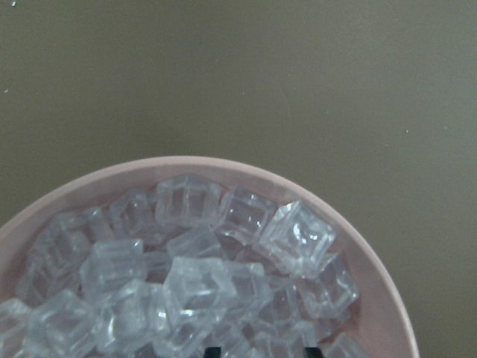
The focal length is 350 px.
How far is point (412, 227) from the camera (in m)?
0.256
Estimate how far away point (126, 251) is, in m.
0.160
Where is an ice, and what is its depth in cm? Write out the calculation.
Position in the image: (295, 240)
Edge pixels: (279, 268), (315, 214)
Apparent size = √((315 - 279)² + (268 - 214)²) = 65 px
Physical size ≈ 3.1 cm
Distance from the camera = focal length · physical size / apparent size = 350 · 3.1 / 65 = 16.7 cm
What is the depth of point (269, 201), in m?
0.167
